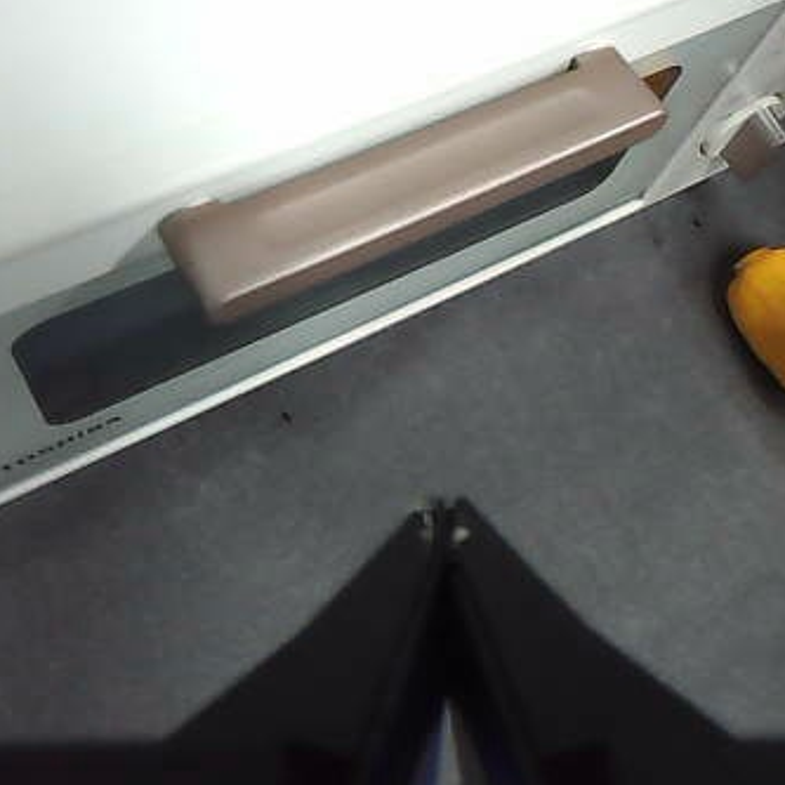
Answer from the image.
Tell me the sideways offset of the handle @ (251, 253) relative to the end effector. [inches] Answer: left: 1.8
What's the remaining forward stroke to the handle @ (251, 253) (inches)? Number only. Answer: 5.4
